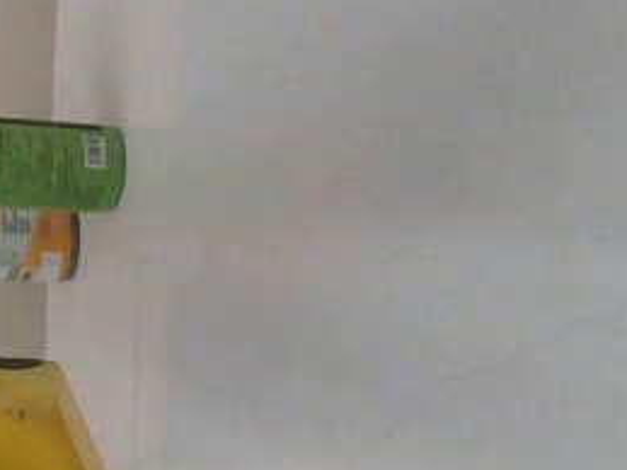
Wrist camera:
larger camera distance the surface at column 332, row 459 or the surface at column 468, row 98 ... surface at column 332, row 459
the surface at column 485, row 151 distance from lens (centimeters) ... 27.0
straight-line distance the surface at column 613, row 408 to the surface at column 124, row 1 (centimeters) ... 39.5
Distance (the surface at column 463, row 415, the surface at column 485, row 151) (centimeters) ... 7.1
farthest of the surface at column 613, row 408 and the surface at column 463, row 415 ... surface at column 463, row 415
